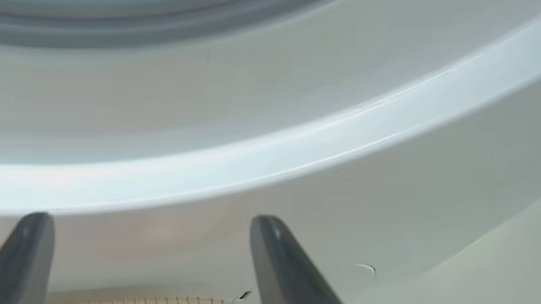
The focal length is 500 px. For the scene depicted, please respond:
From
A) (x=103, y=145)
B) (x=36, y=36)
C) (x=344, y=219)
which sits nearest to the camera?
(x=36, y=36)

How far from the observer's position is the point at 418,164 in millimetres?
239

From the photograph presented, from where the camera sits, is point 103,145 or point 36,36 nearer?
point 36,36

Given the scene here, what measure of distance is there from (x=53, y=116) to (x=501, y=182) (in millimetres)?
235

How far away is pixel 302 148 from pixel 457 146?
73 millimetres

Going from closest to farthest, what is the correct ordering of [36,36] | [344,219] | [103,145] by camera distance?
[36,36]
[103,145]
[344,219]

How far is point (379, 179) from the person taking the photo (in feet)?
0.779

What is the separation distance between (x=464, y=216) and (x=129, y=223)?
0.687 ft

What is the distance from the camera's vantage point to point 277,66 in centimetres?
18.3

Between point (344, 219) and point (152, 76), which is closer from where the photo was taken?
point (152, 76)

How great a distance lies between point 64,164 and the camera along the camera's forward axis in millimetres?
183

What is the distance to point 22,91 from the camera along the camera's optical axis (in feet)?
0.510

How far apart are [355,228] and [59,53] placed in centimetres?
18.9

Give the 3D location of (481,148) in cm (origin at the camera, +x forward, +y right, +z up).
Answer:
(24.6, 9.1, 0.2)

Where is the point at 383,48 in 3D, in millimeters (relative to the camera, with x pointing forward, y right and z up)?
(189, 39, 37)

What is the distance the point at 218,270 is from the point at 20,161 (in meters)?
0.135

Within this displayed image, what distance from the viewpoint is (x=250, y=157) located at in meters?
0.202

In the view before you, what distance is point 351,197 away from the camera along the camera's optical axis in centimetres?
24.4

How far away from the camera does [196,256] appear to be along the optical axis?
25.3 cm

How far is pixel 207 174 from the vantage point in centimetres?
19.9

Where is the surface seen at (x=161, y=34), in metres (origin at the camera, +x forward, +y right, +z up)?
(0.155, -0.034, 0.037)

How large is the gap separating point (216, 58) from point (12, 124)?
7.6 cm

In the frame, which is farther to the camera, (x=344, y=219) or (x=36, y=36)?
(x=344, y=219)
